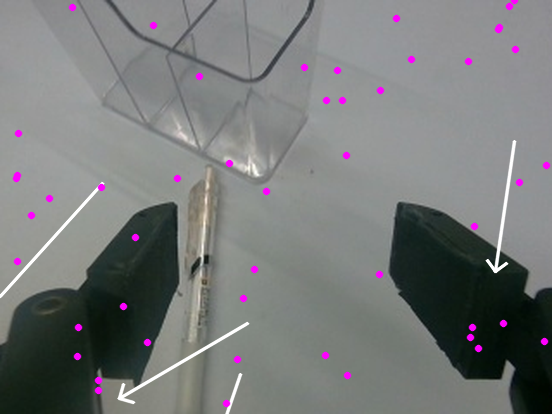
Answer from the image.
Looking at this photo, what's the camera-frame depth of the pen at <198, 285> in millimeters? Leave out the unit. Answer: 193
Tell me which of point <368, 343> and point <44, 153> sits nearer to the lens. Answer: point <368, 343>
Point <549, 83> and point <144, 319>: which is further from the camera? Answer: point <549, 83>
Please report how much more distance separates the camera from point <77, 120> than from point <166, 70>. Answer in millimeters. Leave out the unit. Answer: 81
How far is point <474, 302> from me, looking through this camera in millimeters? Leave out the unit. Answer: 73
